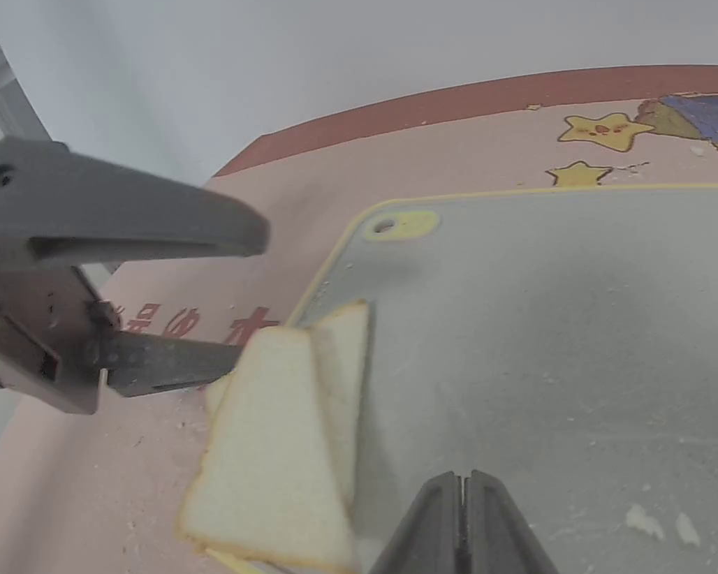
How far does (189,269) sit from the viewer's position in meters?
0.300

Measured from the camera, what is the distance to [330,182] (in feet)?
0.969

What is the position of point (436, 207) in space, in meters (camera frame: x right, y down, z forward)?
(0.041, -0.044, 0.195)

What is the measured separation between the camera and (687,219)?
110 mm

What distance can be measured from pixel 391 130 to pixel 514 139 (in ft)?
0.451

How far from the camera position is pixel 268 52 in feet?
1.471

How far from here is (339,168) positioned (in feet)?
1.021

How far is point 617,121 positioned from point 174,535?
330mm

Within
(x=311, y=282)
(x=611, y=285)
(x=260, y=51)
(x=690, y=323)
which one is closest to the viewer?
(x=690, y=323)

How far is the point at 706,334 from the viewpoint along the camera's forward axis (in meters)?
0.079

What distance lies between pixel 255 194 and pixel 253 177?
0.061 meters

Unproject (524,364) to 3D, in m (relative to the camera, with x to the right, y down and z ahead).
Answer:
(0.052, 0.026, 0.107)

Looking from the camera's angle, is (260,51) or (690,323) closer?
(690,323)

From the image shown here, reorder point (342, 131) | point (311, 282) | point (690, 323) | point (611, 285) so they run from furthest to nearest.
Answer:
1. point (342, 131)
2. point (311, 282)
3. point (611, 285)
4. point (690, 323)

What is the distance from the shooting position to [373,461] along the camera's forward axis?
0.109 metres

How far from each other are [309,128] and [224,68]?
187 millimetres

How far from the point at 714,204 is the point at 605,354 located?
99 millimetres

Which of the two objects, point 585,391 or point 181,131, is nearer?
point 585,391

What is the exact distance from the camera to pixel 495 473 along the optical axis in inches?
3.48

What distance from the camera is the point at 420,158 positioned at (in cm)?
25.9

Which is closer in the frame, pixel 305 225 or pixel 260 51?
pixel 305 225

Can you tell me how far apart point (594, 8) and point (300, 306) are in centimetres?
36.0

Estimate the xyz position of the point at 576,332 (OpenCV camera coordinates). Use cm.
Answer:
(7.1, 1.5, 10.5)
